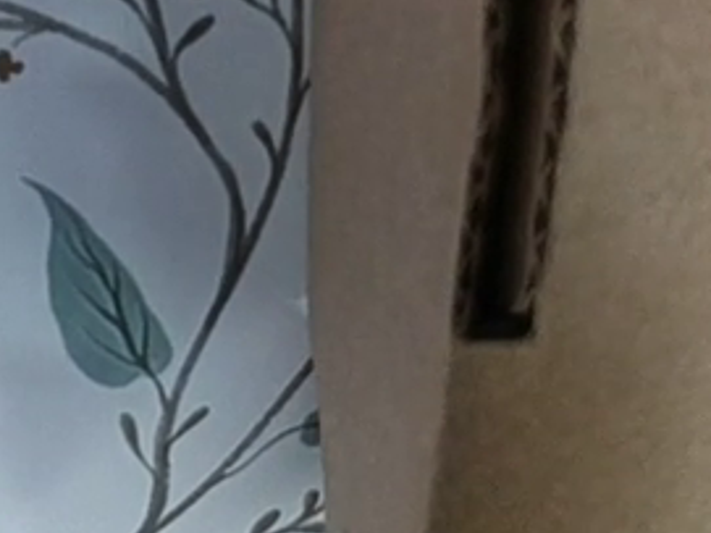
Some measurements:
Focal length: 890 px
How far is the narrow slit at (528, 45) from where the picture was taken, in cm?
4 centimeters.
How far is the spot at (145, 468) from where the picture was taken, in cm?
13 centimeters.
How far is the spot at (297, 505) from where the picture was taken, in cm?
14 centimeters.
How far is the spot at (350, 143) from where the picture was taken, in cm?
8 centimeters.
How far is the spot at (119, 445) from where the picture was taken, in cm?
13 centimeters.
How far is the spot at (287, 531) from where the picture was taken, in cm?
14 centimeters.
